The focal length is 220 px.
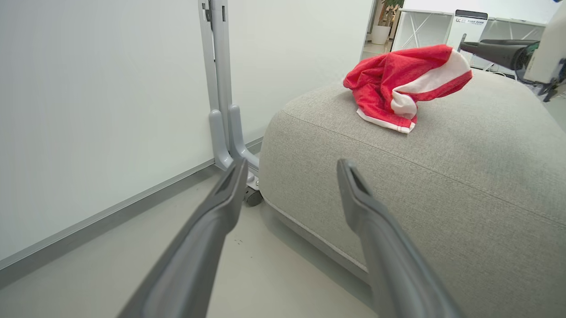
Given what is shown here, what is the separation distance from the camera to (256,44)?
0.643m

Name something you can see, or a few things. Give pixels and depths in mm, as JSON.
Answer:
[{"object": "grey wheeled partition post", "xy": [221, 110], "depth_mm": 649}, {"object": "grey seat", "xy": [450, 178], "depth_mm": 278}]

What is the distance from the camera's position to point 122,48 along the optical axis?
1.334 feet

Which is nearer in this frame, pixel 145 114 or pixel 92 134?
pixel 92 134

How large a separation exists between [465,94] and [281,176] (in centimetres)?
42.2

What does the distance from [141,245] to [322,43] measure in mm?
901

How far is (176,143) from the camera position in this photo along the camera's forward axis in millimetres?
578

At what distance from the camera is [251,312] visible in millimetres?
416

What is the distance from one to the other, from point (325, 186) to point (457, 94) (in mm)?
346

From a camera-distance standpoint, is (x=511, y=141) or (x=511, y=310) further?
(x=511, y=141)

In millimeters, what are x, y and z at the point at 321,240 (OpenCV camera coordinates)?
(74, 156, 429)

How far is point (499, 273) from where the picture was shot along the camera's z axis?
0.247 metres

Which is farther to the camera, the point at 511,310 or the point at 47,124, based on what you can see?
the point at 47,124

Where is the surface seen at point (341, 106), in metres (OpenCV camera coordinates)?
(0.106, -0.094, 0.401)

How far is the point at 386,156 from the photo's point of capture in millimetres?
318

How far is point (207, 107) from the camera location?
0.606 m

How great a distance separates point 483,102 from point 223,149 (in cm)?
63.5

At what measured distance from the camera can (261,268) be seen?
49.1 cm
